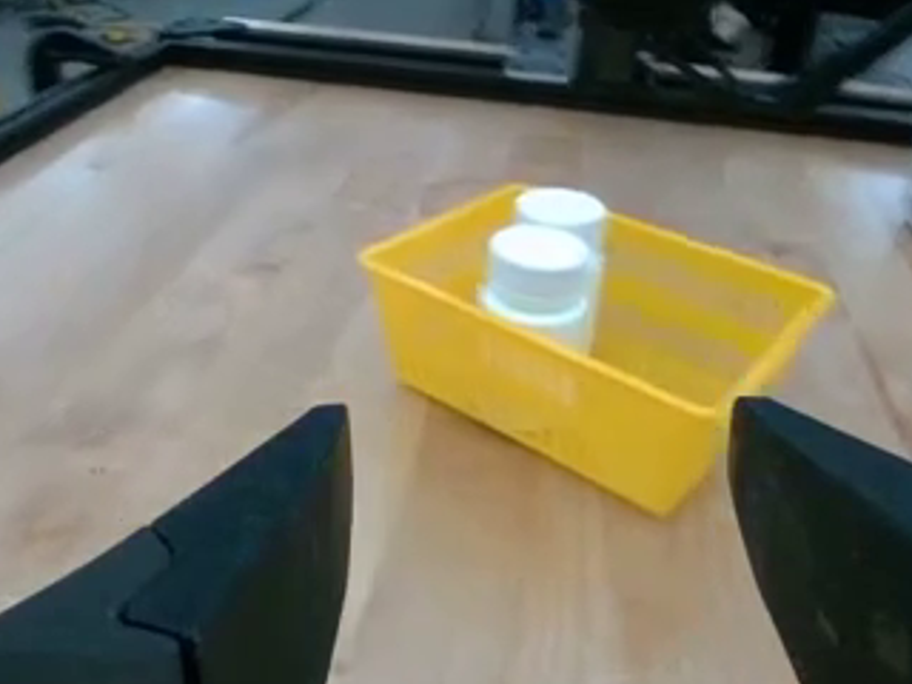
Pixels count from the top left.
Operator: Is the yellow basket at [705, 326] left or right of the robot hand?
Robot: Right, that's it.
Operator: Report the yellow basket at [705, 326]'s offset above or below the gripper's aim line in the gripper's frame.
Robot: You'd move 9.8 centimetres down.
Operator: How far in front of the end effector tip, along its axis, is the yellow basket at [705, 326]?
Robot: I'd say 25.8 centimetres.
